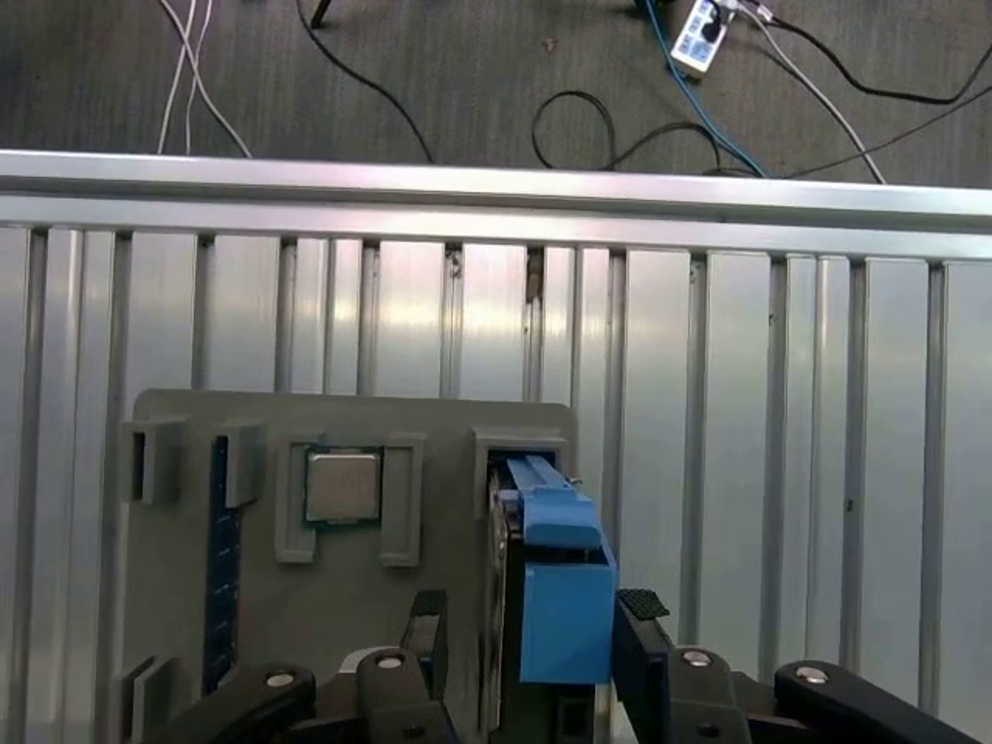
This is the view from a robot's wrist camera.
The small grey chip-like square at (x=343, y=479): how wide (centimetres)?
roughly 3.2 centimetres
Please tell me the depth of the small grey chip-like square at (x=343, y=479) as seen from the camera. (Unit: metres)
0.277 metres or so.
